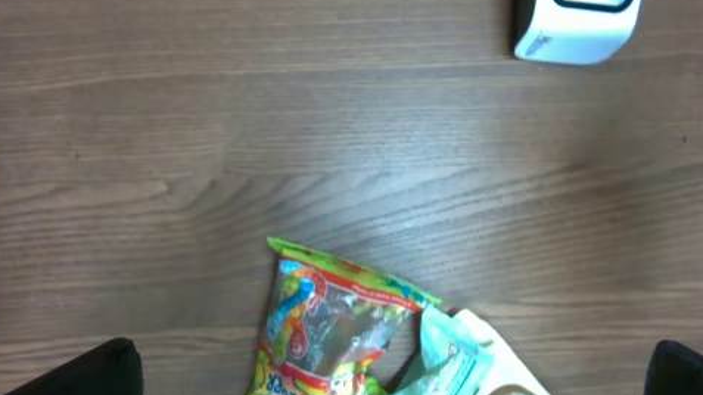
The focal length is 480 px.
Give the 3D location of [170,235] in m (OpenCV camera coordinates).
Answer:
(-0.150, 0.031, 0.409)

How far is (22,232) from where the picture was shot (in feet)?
1.324

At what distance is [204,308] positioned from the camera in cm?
40.6

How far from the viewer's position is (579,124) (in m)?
0.433

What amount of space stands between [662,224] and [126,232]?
1.576 feet

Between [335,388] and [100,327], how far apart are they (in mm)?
198

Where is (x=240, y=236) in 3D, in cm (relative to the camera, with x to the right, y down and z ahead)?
(-9.2, 3.3, 41.2)

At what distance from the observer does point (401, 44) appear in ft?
1.410

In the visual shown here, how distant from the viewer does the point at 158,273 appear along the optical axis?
406 mm

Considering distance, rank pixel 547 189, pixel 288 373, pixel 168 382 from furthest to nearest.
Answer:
pixel 547 189 > pixel 168 382 > pixel 288 373

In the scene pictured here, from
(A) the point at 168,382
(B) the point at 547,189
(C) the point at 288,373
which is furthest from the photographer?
(B) the point at 547,189

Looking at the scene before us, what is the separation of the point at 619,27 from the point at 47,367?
0.539 meters

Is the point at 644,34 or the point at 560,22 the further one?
the point at 644,34

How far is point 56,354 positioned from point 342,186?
10.47 inches

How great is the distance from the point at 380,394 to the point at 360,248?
0.121 m

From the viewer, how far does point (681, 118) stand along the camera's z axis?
1.440 feet

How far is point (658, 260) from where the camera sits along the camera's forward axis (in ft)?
1.405

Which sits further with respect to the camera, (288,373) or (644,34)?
(644,34)

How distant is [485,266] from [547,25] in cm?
20.9

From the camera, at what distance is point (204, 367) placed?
40.3 cm

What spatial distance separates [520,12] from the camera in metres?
0.416

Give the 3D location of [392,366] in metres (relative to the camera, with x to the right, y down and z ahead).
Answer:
(0.036, 0.145, 0.410)

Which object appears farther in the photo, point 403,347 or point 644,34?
point 644,34
